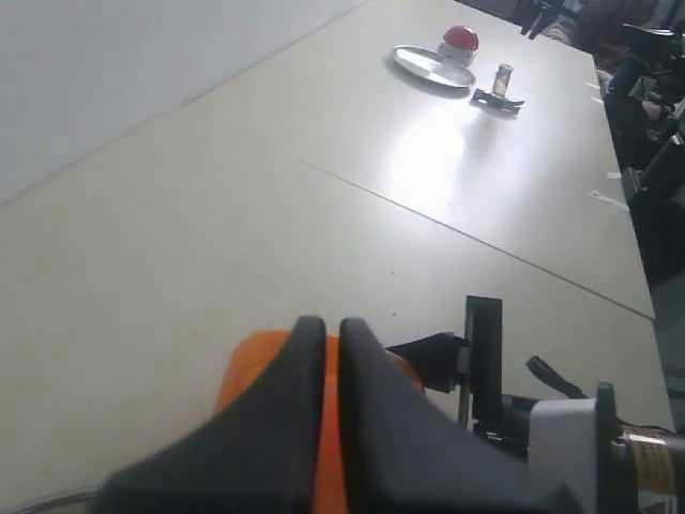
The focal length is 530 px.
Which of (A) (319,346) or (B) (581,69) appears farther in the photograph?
(B) (581,69)

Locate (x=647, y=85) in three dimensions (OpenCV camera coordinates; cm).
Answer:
(68.8, -33.0, 119.4)

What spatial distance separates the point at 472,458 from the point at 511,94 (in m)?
1.122

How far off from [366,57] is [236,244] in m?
0.612

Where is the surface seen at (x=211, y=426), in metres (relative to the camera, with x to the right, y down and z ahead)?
(-0.017, 0.025, 0.069)

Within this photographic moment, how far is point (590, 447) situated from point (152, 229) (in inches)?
18.45

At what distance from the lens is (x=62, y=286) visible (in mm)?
474

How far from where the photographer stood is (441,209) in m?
0.702

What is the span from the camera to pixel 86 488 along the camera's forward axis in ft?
1.126

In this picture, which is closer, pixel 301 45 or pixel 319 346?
pixel 319 346

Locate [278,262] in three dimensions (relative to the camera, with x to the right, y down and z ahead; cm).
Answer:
(-6.5, 3.2, 56.1)

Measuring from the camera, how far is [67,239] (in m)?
0.516

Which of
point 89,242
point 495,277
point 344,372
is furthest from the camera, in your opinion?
point 495,277

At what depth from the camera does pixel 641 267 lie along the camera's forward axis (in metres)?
0.714

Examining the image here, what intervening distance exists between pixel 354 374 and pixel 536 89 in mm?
1187

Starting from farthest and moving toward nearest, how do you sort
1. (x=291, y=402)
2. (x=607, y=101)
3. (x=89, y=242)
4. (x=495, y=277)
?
(x=607, y=101) → (x=495, y=277) → (x=89, y=242) → (x=291, y=402)

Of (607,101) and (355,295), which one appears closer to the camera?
(355,295)

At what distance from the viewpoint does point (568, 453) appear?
0.649 ft

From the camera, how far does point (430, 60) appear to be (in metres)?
1.056

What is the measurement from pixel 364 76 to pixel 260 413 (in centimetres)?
94.8

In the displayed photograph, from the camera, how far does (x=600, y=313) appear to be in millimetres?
626

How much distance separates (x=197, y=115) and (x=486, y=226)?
427 mm

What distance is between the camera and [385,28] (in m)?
1.198
